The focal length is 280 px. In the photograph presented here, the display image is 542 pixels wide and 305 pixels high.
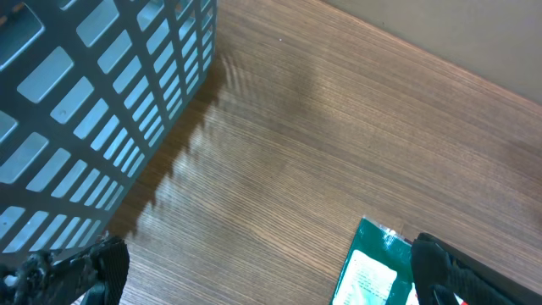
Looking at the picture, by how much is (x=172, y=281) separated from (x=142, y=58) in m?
0.224

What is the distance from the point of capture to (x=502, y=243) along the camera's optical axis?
345mm

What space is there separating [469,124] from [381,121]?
0.457ft

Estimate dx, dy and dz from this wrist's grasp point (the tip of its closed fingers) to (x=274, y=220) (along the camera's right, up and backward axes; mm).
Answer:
(4, -45, -227)

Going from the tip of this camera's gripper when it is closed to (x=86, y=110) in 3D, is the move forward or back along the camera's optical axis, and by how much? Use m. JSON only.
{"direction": "forward", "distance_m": 0.065}

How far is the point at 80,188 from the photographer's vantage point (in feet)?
0.629

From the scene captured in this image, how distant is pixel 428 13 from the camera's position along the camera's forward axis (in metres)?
0.399

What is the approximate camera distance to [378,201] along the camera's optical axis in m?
0.346

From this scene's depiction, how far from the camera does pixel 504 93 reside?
1.414 feet

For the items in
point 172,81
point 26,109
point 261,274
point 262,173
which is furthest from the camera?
point 262,173

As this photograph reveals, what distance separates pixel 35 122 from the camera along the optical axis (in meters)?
0.129

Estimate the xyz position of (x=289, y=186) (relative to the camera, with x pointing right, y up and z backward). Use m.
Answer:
(0.021, -0.041, -0.338)

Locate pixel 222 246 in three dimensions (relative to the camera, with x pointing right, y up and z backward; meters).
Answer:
(-0.056, -0.104, -0.306)

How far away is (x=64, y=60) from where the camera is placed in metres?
0.129

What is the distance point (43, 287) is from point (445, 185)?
414 millimetres

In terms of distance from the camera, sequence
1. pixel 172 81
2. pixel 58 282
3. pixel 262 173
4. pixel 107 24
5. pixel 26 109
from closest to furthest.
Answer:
pixel 58 282
pixel 26 109
pixel 107 24
pixel 172 81
pixel 262 173

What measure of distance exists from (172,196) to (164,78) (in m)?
0.143

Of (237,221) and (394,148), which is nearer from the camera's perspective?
(237,221)

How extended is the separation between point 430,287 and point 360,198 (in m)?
0.270

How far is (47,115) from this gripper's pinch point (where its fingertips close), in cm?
12.7

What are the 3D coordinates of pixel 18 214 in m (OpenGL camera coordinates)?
(-0.135, -0.033, -0.145)

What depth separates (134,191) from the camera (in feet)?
1.034

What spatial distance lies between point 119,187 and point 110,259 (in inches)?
7.90

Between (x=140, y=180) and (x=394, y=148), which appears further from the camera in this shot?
(x=394, y=148)

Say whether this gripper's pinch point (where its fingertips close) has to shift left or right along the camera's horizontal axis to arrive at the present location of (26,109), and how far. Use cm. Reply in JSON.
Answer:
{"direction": "left", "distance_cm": 10.8}

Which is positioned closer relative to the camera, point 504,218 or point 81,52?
point 81,52

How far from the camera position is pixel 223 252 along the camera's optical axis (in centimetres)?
30.4
